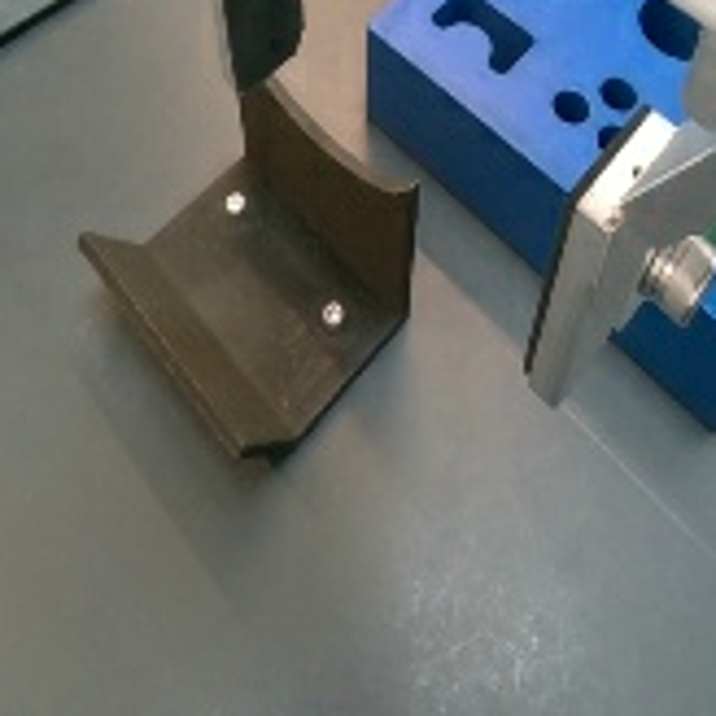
The distance between the lens and point x=416, y=15 is thirty-six centimetres.
The actual distance between point x=574, y=124 and the fixture at x=259, y=299 is close to eighteen centimetres.
Between point x=691, y=687 and point x=272, y=504, the distance is eighteen centimetres.
Looking through the camera, point x=696, y=438 is about thirty-two centimetres away.
The fixture at x=259, y=299 is at a depth of thirty-four centimetres.
The distance from the camera to point x=403, y=552 comes out to thirty centimetres.
Point x=574, y=124 is at a depth of thirty-five centimetres.
The camera sees point x=691, y=687 at a depth of twenty-seven centimetres.
